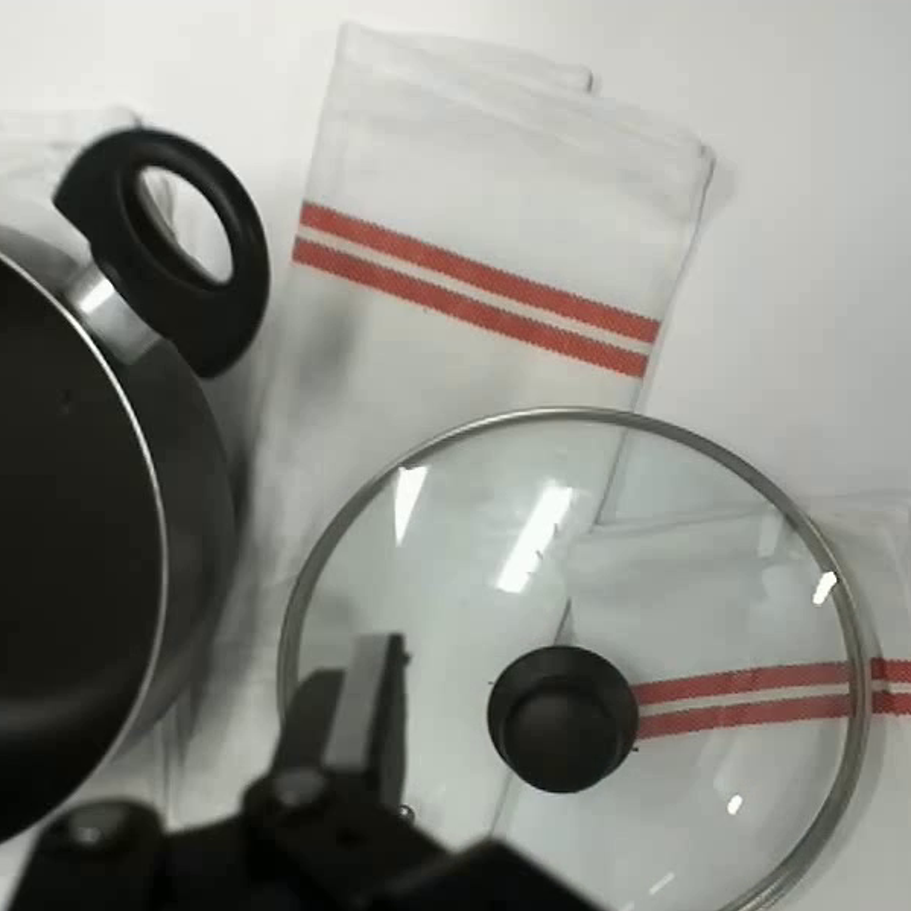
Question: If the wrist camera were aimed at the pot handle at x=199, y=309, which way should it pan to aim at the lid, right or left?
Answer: right

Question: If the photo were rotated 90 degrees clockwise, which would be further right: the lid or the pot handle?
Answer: the pot handle

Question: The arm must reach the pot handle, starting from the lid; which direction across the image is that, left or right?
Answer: left

